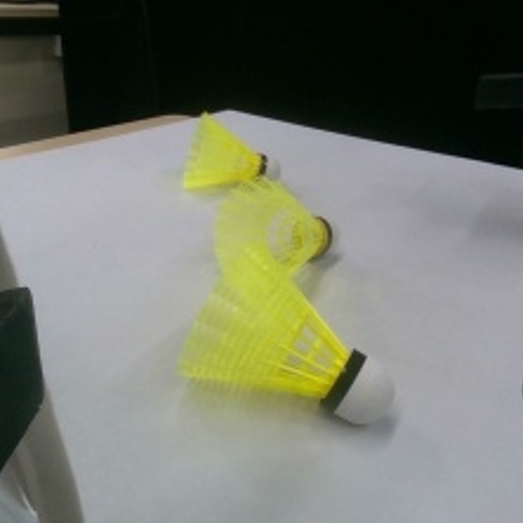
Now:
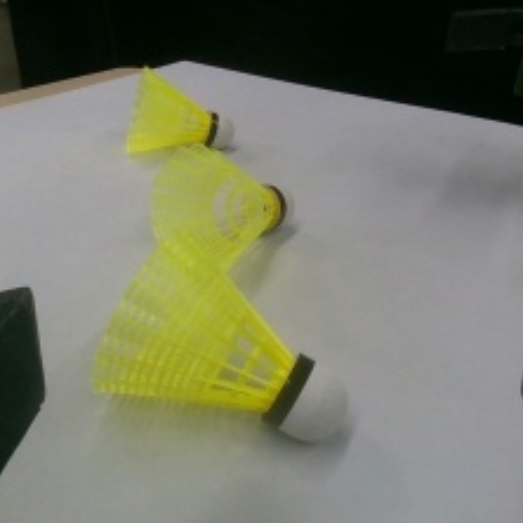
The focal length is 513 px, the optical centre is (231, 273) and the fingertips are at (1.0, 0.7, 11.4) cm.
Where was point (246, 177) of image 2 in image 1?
[299, 208]
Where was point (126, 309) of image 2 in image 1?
[214, 301]
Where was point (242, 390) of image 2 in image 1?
[306, 375]
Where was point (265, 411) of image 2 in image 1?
[322, 396]
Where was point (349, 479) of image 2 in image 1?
[396, 457]
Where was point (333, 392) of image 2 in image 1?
[383, 380]
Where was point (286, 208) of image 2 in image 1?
[332, 237]
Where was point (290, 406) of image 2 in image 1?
[345, 392]
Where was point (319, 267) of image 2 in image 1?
[362, 289]
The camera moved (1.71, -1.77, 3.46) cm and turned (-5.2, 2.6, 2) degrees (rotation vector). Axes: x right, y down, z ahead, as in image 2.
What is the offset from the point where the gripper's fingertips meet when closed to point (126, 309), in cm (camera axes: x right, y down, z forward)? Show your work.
Match in image 1: (214, 301)
Lens distortion: small
Corrected for the turn = (214, 301) rotated by (5.2, -2.6, -2) degrees = (191, 255)
Disparity in x = 191 - 126 = 65 px
Pixels from centre = 191 - 231 = -40 px
Depth = (focal length * move right - pixels from centre * move ahead) / disparity = (513 * 1.71 - (-40) * 3.46) / 65 = (877.23 - (-138.4)) / 65 = 1015.63 / 65 = 15.6 cm
Right of the camera = (x - centre x) * depth / focal length = (126 - 231) * 15.6 / 513 = -3.2 cm
Down from the camera = (y - centre y) * depth / focal length = (309 - 273) * 15.6 / 513 = 1.1 cm
From the fingertips = (right, down, depth) - fingertips = (-3.2, 1.1, 15.6) - (1.0, 0.7, 11.4) = (-4.2, 0.4, 4.2) cm
Between the fingers? no
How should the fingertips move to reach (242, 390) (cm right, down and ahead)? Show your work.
Match in image 1: (306, 375)
Lens distortion: small
Corrected for the turn = (306, 375) rotated by (5.2, -2.6, -2) degrees = (284, 325)
Disparity in y = 325 - 390 = -65 px
Pixels from centre = 325 - 273 = 52 px
Depth = (focal length * move down - pixels from centre * move ahead) / disparity = (513 * (-1.77) - 52 * 3.46) / (-65) = (-908.01 - 179.92) / (-65) = -1087.93 / (-65) = 16.7 cm
Right of the camera = (x - centre x) * depth / focal length = (242 - 231) * 16.7 / 513 = 0.4 cm
Down from the camera = (y - centre y) * depth / focal length = (390 - 273) * 16.7 / 513 = 3.8 cm
From the fingertips = (right, down, depth) - fingertips = (0.4, 3.8, 16.7) - (1.0, 0.7, 11.4) = (-0.6, 3.1, 5.3) cm
Between the fingers? no
